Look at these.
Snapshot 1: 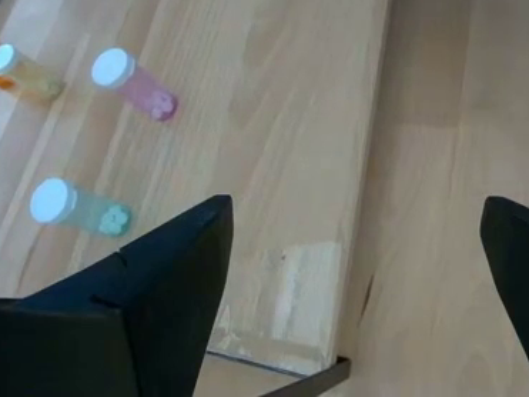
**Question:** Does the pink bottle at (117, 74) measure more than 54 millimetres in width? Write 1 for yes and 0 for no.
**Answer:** 0

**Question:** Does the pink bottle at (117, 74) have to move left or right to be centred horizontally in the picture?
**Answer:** right

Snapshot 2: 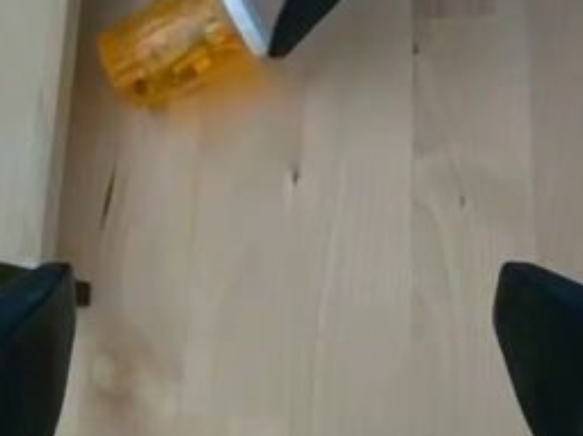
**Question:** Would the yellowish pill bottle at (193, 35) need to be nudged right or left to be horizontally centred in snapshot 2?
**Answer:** right

